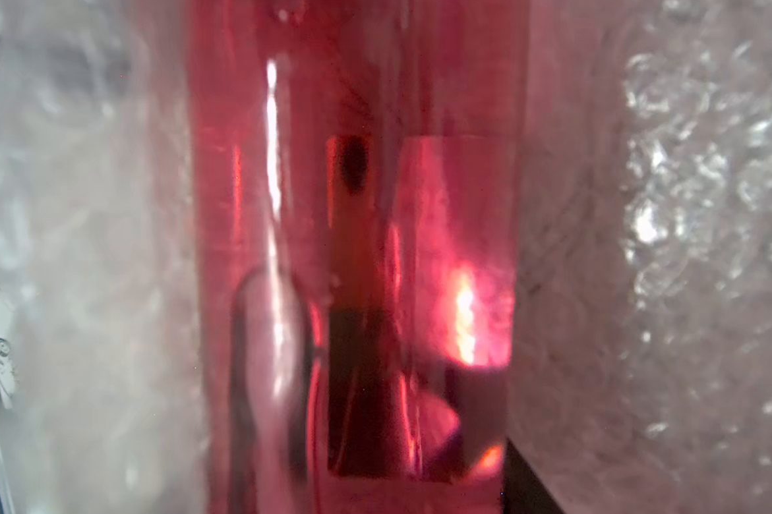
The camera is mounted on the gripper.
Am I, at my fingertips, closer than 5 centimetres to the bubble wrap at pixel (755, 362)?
Nope
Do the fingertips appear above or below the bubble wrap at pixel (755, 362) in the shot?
Below
